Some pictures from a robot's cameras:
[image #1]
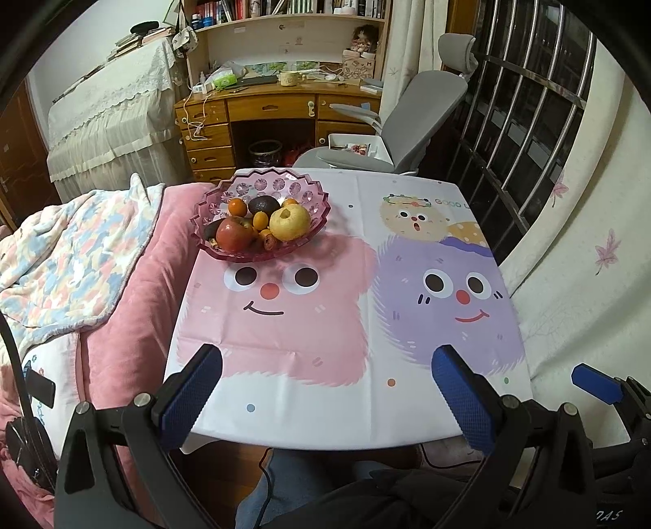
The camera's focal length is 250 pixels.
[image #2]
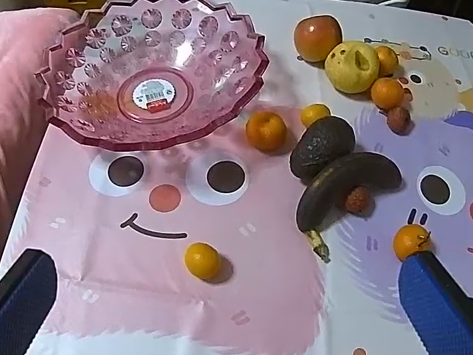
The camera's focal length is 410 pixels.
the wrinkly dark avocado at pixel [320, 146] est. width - 4.5 cm.
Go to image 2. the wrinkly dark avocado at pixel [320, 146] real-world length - 8.1 cm.
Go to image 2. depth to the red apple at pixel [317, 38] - 52.8 cm.
